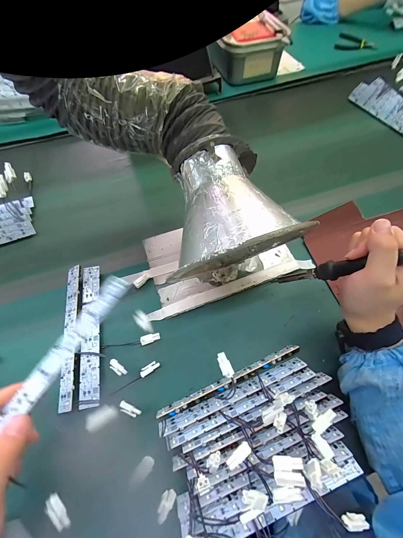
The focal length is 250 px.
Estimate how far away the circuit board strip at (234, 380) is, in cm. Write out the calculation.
Edge pixels: (156, 417), (298, 346)
Real size ≈ 19.7 cm
Size in the image = √((298 − 156)² + (417 − 346)²) = 159 px
Depth = focal length × real size / size in the image = 250 × 19.7 / 159 = 31.0 cm
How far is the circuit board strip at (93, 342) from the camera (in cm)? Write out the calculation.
Edge pixels: (93, 266), (89, 408)
Real size ≈ 19.4 cm
Size in the image = √((93 − 89)² + (408 − 266)²) = 142 px
Depth = focal length × real size / size in the image = 250 × 19.4 / 142 = 34.2 cm
